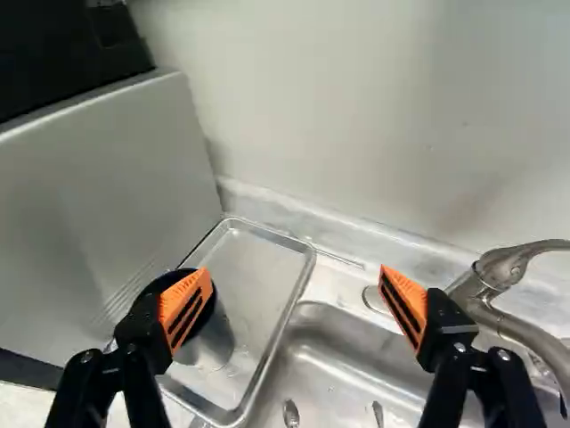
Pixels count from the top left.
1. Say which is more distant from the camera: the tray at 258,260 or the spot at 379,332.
The tray at 258,260.
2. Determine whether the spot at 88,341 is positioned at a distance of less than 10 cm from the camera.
No.
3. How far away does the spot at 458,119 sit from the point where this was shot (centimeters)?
Around 27.0 cm.
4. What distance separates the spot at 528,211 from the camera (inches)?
Around 12.1 in.
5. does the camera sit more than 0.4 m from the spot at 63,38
No.
